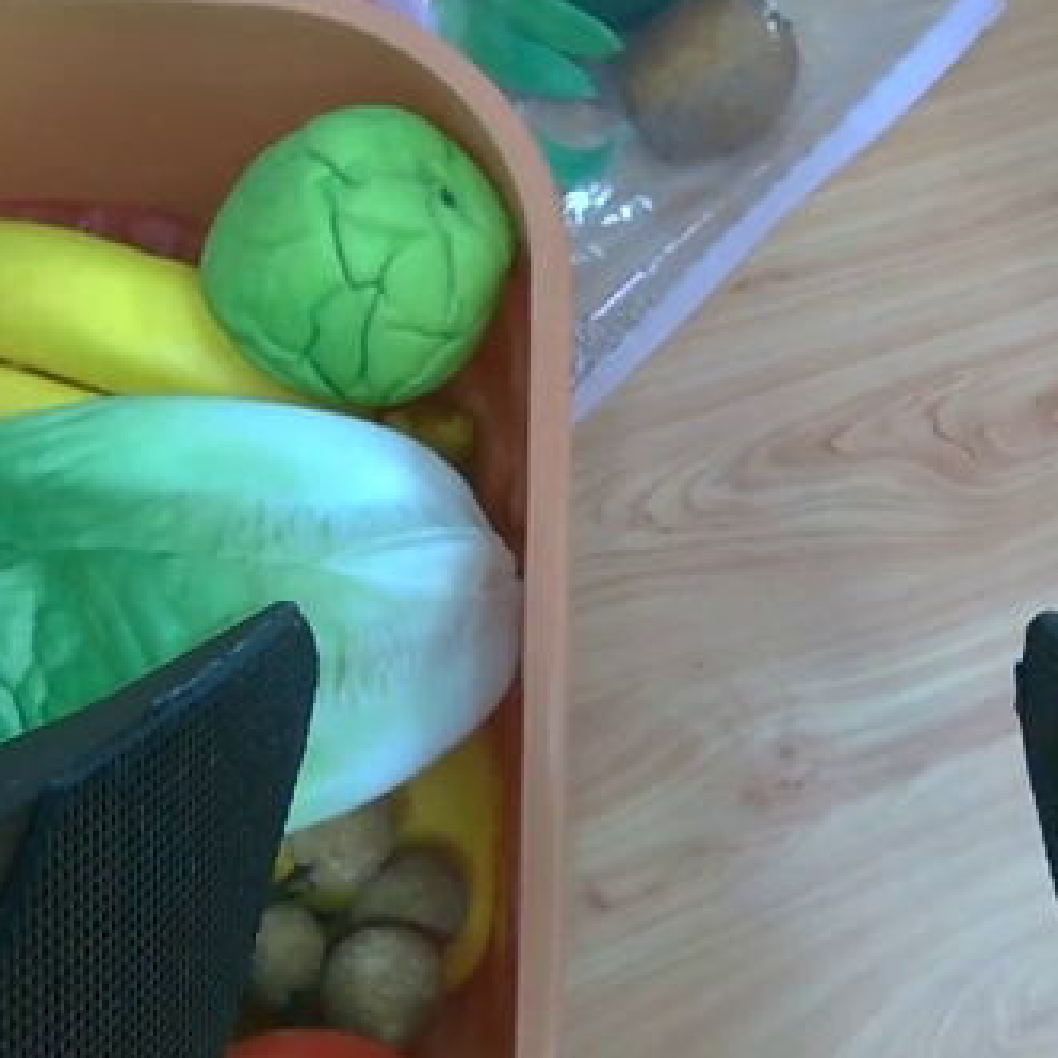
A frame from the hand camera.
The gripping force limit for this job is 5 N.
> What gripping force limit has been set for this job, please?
5 N
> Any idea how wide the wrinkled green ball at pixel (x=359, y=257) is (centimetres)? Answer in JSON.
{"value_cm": 6.9}
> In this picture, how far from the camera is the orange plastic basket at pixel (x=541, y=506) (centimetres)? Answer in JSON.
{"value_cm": 26.0}
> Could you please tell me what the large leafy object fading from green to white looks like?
A toy Chinese cabbage
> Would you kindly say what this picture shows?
It shows a close view of a gripper over a bin of produce-like items on a wood-grain surface.
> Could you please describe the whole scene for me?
An orange-brown container holding what look like toy fruits and vegetables sits on a light wood-grain surface, with a clear plastic bag holding more items beside it. Inside the container are yellow, green and brown pieces, including a large leafy one that fades from green to white. Dark gripper fingers are visible at the left and right edges.
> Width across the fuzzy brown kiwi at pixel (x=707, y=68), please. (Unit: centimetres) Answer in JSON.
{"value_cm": 6.5}
